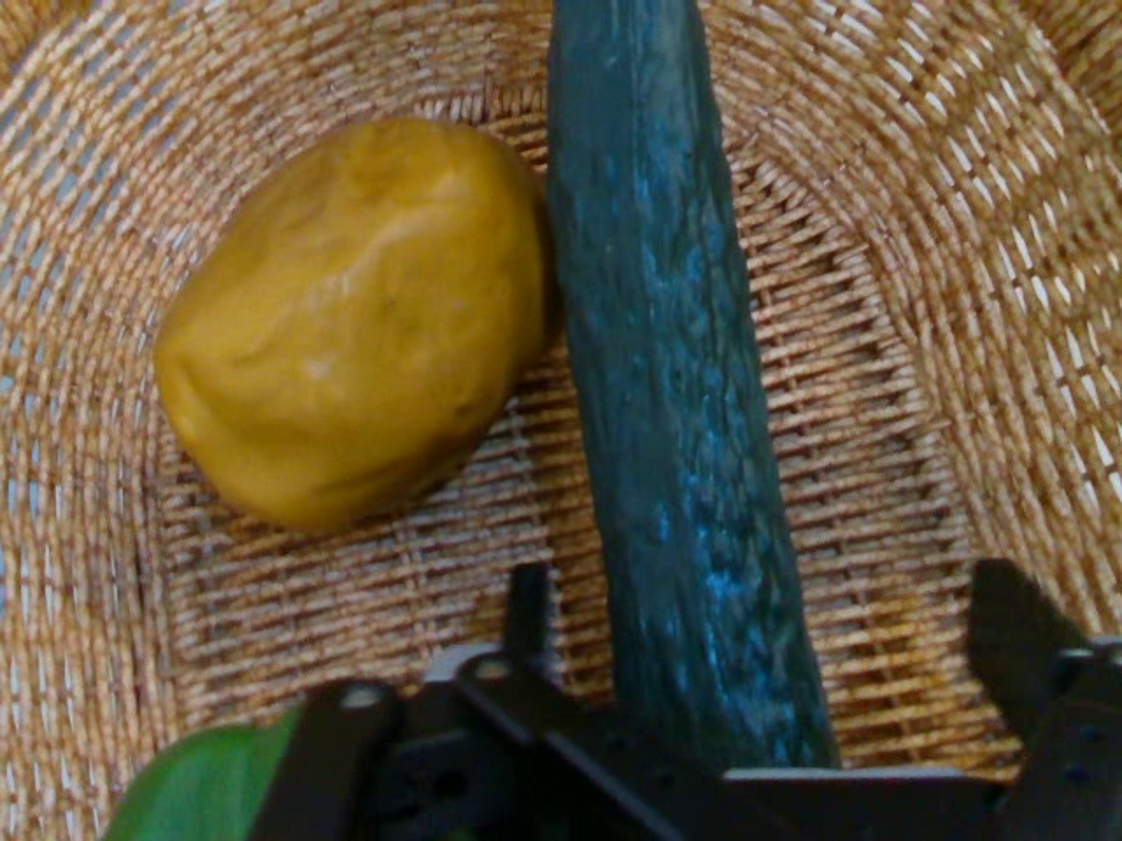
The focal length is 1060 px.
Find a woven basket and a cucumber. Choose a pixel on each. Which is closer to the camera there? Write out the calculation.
Woven basket: at (924, 148), depth: about 23.5 cm
Cucumber: at (714, 656), depth: about 17.6 cm
Comparison: 17.6 < 23.5
Answer: cucumber
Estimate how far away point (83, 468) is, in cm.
23.8
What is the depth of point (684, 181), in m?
0.182
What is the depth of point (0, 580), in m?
0.221
